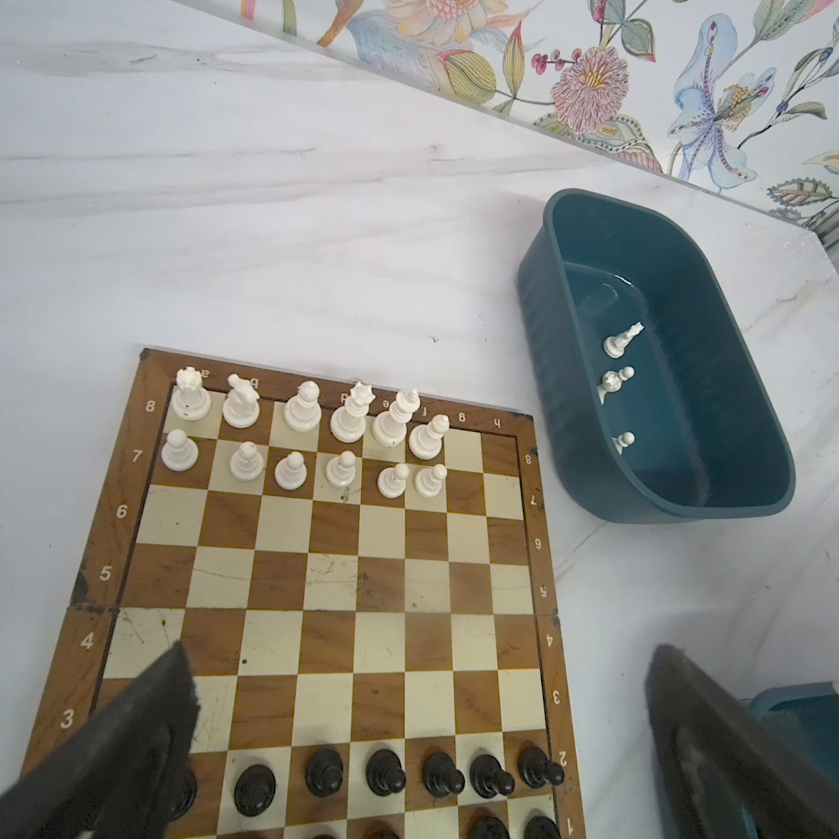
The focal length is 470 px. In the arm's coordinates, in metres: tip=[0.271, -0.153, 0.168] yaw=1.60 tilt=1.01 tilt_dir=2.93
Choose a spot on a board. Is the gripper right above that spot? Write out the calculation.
Board: at (339, 574)
Where the gripper would land: (305, 683)
Offset right in the image ≈ 0.012 m
Offset up in the image ≈ 0.045 m
Image right, in the arm's axes = (cos(yaw), sin(yaw)) = (cos(1.60), sin(1.60)) = (-0.029, 1.000)
Image up, in the arm's axes = (-sin(yaw), cos(yaw)) = (-1.000, -0.029)
Move = offset right * image right + offset up * image up = 0.012 * (-0.029, 1.000) + 0.045 * (-1.000, -0.029) = (-0.045, 0.011) m
New position = tip + move = (0.271, -0.153) + (-0.045, 0.011) = (0.226, -0.142) m
Length of the move = sqrt((-0.045)^2 + 0.011^2) = 0.046 m
Lined up (within 0.02 m)? 0.046 >= 0.02, so no
